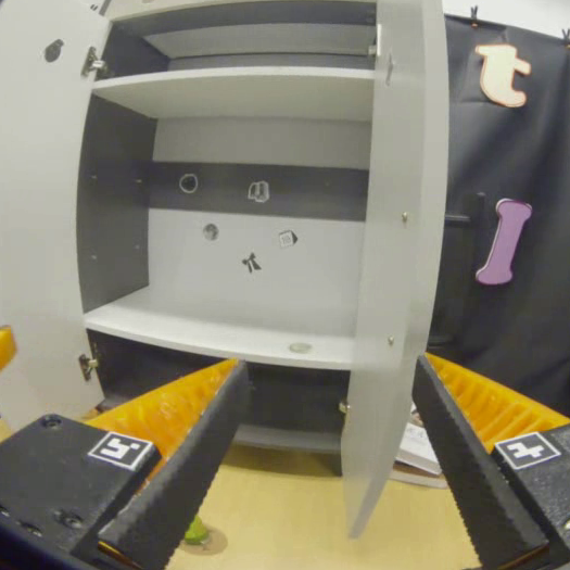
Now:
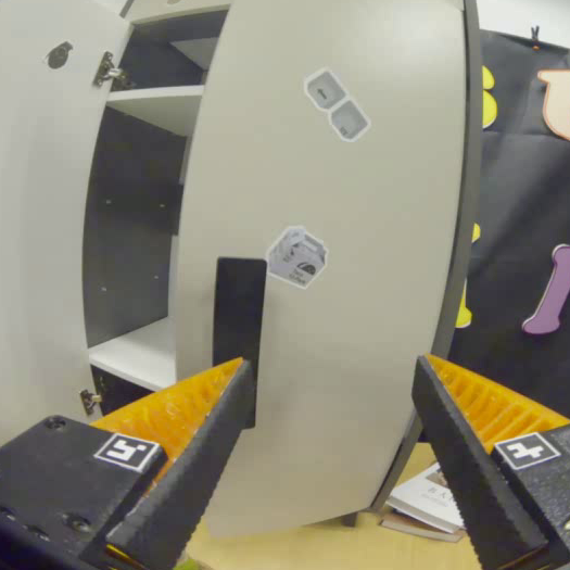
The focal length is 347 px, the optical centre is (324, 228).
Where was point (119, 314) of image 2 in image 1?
[109, 281]
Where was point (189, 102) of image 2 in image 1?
[161, 87]
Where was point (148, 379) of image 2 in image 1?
[138, 332]
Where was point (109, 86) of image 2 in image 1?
[93, 76]
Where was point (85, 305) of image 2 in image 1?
[79, 275]
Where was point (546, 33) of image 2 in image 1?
[485, 11]
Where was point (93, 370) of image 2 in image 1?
[89, 334]
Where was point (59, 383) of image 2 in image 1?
[58, 350]
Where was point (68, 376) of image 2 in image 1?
[67, 342]
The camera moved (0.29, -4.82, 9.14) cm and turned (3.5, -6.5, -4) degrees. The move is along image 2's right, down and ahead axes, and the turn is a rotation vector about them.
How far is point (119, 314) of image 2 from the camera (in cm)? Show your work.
Same point in image 1: (109, 281)
Lens distortion: too large to triangulate
Depth by eye ≈ 52.8 cm
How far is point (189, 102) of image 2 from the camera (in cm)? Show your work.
Same point in image 1: (161, 87)
Lens distortion: too large to triangulate
Depth by eye ≈ 41.8 cm
